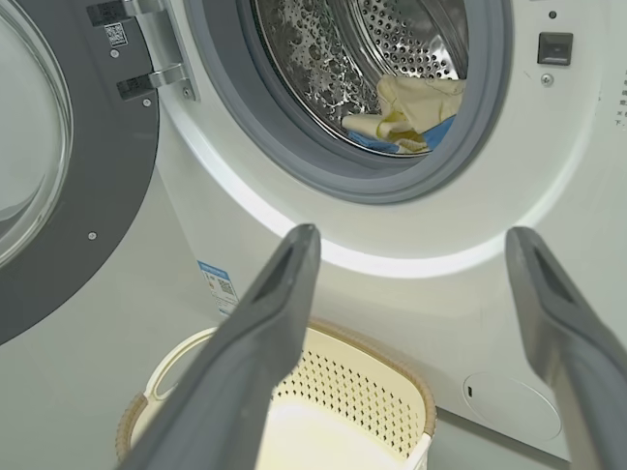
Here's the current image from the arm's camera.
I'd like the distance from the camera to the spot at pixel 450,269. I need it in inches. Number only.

15.9

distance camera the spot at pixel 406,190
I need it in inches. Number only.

15.7

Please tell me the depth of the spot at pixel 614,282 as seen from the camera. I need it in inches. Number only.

12.3

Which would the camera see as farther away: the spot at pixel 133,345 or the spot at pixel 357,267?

spot at pixel 133,345

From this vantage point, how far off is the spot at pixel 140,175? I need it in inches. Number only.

19.4

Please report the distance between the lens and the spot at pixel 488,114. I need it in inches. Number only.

12.3

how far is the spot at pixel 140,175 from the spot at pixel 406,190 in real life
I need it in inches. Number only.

10.3

